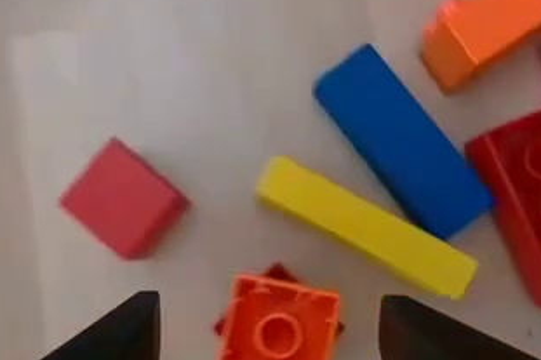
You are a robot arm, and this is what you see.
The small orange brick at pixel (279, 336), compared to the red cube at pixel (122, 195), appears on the right side in the image.
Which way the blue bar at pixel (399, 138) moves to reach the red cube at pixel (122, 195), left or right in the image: left.
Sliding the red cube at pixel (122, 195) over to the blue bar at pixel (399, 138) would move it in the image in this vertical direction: up.
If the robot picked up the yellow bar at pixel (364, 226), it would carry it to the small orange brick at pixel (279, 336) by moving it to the left in the frame.
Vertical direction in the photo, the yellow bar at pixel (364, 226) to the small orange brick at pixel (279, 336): down.
